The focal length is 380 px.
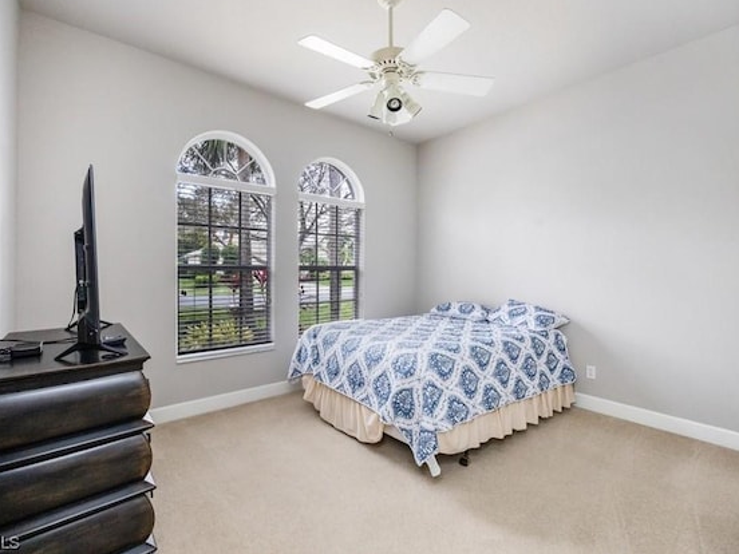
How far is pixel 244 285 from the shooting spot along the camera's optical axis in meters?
3.52

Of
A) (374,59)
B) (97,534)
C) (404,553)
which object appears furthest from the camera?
(374,59)

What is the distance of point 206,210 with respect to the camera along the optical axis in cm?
328

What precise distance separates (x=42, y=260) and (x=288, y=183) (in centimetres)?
206

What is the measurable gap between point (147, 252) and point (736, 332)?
4.39 m

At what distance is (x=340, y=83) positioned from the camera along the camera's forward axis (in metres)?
3.39

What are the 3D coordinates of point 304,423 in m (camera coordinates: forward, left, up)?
(3.07, 0.54, -1.20)

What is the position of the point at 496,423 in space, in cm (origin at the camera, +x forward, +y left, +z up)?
(271, -89, -104)

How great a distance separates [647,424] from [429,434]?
2075mm

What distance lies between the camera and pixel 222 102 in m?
3.29

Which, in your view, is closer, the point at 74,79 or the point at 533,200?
the point at 74,79

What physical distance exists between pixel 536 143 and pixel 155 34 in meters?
3.46

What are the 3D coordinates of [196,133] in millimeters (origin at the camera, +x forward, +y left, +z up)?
(3148, 1488, 1233)

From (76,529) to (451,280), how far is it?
13.3ft

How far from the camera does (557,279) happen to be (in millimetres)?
3682

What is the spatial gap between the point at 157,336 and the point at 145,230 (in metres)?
0.85

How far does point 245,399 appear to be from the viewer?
3474mm

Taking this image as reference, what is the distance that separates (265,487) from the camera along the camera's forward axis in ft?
7.08

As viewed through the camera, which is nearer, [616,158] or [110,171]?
[110,171]

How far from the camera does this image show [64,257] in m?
2.55

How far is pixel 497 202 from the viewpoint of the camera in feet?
13.7

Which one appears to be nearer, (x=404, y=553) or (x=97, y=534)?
(x=97, y=534)

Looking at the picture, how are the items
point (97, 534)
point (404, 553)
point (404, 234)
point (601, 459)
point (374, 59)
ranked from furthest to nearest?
point (404, 234) > point (601, 459) > point (374, 59) > point (404, 553) > point (97, 534)
